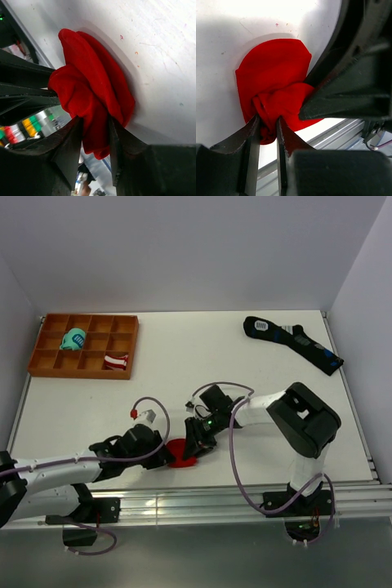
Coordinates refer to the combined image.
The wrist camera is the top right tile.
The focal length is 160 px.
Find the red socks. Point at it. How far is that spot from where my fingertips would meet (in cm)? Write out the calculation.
Where the fingertips would meet: pixel (269, 118), depth ≈ 14.9 cm
Red socks: pixel (270, 96), depth ≈ 14.5 cm
Forward = object depth − fingertip depth = 14.5 − 14.9 = -0.4 cm
Right of the fingertips ≈ 0.1 cm
Down from the fingertips ≈ -2.0 cm
Total distance = √(forward² + right² + down²) = √((-0.4)² + 0.1² + (-2.0)²) = 2.0 cm
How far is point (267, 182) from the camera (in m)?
0.206
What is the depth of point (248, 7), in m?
0.122
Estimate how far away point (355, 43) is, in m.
0.115
